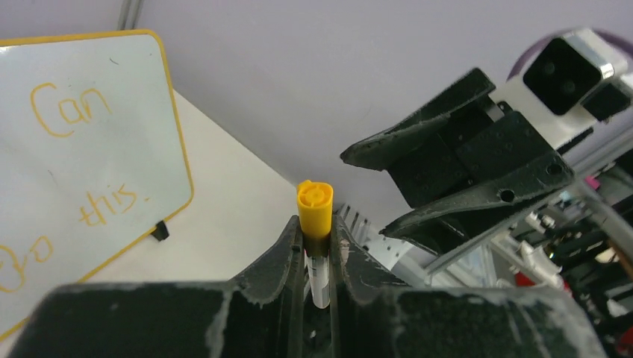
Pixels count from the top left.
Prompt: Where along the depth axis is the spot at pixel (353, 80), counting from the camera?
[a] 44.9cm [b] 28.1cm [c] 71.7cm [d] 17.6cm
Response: [c]

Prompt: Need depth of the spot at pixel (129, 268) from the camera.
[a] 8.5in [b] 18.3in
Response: [b]

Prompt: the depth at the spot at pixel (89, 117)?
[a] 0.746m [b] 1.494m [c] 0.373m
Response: [c]

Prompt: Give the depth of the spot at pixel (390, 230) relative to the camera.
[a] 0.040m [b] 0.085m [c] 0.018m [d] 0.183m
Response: [d]

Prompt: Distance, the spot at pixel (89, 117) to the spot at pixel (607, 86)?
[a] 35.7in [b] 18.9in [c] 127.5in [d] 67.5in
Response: [b]

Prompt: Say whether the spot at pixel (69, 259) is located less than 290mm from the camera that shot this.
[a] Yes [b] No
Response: [b]

